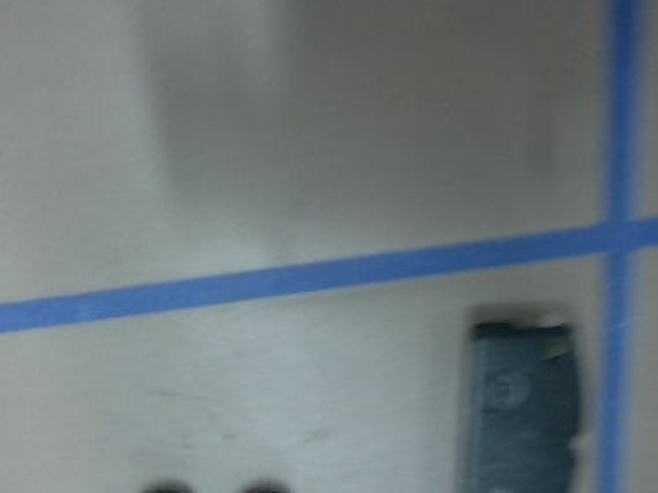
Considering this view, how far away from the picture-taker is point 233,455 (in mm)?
279

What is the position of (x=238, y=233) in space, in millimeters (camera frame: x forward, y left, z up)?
(249, 28, 4)

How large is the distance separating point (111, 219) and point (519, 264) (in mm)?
128

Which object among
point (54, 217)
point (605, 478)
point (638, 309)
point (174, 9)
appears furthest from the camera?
point (605, 478)

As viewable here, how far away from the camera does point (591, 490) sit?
29.3 cm

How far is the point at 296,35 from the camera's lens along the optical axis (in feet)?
0.748

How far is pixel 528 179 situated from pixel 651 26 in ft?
0.185

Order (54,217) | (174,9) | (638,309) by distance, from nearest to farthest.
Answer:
1. (174,9)
2. (54,217)
3. (638,309)

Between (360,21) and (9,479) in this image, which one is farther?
(9,479)

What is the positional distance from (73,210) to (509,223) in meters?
0.134

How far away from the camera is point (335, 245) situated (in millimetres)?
252

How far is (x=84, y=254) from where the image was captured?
0.250 m

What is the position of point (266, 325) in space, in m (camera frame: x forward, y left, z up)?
(0.262, 0.020, -0.026)

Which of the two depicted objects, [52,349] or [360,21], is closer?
[360,21]

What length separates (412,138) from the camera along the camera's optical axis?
0.789ft

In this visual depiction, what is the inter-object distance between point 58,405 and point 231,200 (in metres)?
0.092

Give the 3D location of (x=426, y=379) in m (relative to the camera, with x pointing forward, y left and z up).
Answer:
(0.272, -0.033, -0.045)

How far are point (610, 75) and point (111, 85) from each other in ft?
0.477

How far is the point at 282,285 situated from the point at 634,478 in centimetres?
15.1

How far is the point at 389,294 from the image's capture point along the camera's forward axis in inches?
10.21

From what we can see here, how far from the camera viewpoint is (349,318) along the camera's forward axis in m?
0.262

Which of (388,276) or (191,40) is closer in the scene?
(191,40)

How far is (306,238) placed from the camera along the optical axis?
25.1cm
